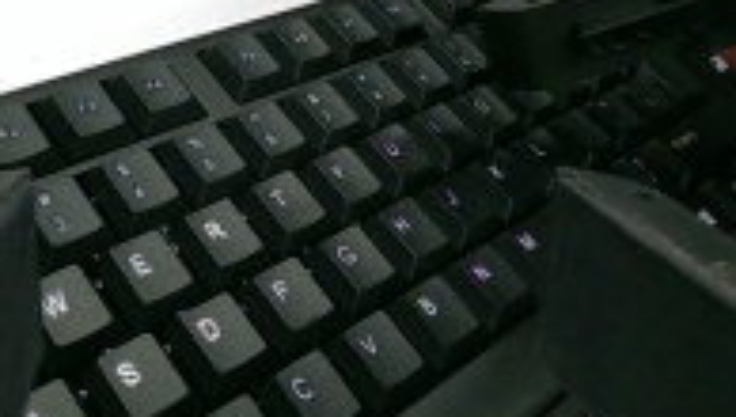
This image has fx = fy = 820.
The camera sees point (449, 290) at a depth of 0.19 m.
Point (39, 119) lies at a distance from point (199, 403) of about 0.07 m.
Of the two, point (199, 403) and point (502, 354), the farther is point (502, 354).
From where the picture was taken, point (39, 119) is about 0.17 m away.
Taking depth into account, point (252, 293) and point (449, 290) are 0.05 m apart.
